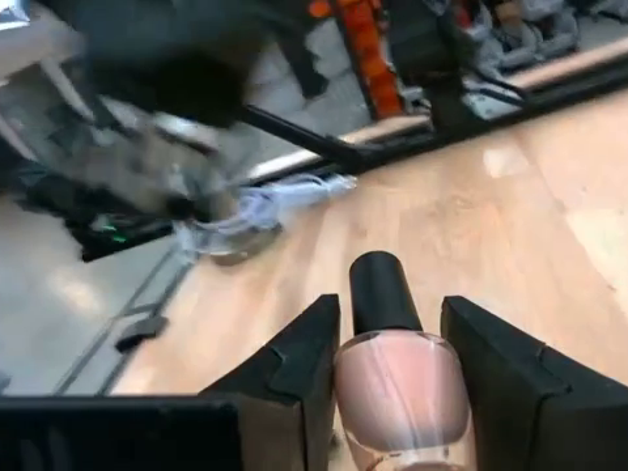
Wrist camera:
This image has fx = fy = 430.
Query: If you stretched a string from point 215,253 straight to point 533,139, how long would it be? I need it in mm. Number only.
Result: 389
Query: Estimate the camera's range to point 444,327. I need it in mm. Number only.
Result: 98
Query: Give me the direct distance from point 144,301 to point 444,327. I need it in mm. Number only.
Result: 482
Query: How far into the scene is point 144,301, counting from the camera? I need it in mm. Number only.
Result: 518
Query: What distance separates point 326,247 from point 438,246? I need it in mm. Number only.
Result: 126
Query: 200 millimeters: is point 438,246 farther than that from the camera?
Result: yes
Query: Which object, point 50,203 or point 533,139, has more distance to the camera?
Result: point 50,203
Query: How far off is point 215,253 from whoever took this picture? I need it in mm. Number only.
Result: 515
